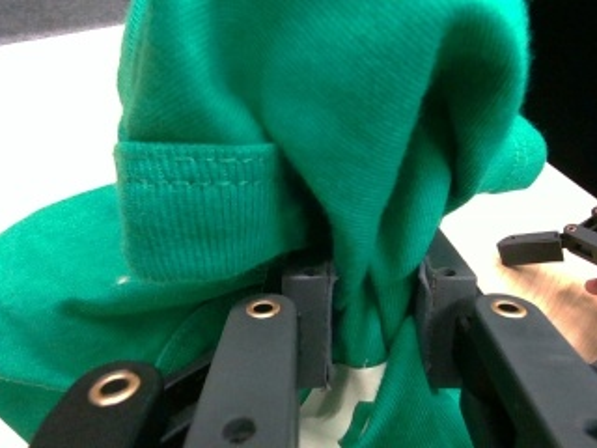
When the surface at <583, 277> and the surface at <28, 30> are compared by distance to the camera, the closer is the surface at <583, 277>.
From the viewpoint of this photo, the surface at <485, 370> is 0.066 metres away.
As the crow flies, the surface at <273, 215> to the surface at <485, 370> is 0.047 metres.
